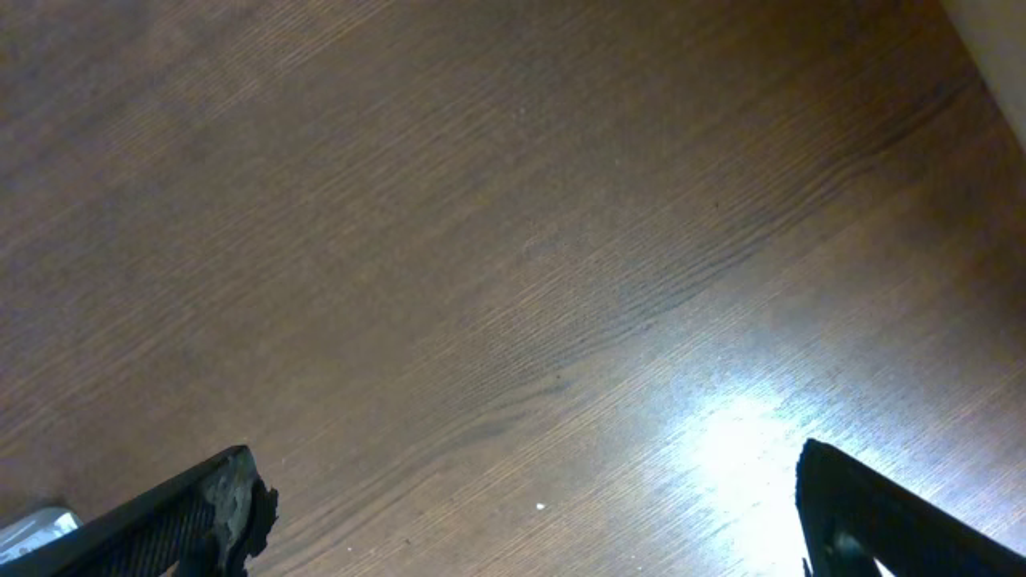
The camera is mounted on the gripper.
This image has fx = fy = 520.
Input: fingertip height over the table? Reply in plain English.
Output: The drop is 254 mm.
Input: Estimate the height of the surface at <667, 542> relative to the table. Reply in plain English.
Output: Its height is 0 mm.
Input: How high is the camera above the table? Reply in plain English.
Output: It's 348 mm up.
